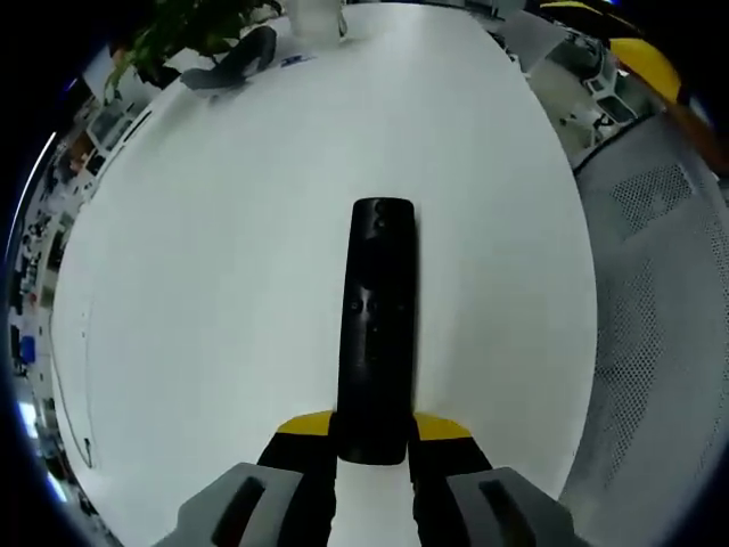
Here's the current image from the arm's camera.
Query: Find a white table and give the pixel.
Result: (206, 286)
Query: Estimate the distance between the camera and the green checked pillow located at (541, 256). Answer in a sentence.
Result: There isn't a green checked pillow in this view.
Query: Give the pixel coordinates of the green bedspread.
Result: I can't find the green bedspread in this picture.
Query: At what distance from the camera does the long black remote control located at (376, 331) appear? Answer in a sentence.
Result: The camera's distance to the long black remote control located at (376, 331) comes out to 113 millimetres.
